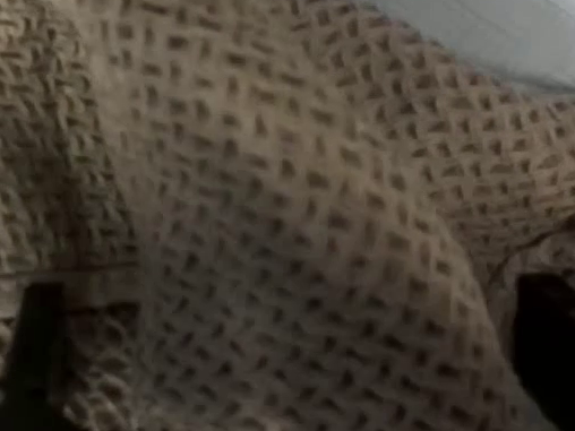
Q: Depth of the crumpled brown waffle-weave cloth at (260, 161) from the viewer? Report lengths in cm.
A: The depth is 13.0 cm.
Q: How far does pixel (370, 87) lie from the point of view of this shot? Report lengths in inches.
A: That's 6.0 in.
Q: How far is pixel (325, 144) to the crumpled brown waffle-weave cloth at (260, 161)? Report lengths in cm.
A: About 1.0 cm, straight-line.
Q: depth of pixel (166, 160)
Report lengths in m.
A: Roughly 0.134 m.
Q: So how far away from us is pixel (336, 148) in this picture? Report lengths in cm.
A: Roughly 13.1 cm from the viewpoint.
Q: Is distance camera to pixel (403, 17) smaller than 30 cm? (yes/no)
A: Yes.
